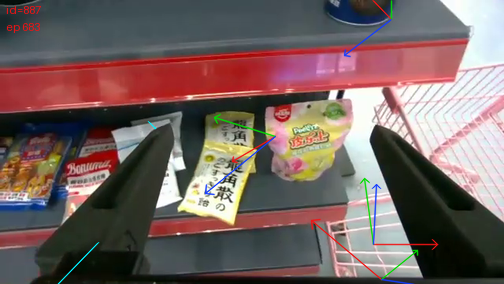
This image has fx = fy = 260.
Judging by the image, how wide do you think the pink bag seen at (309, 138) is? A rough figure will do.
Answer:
It measures about 16 cm.
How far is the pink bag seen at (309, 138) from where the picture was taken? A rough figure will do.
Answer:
52 cm or so.
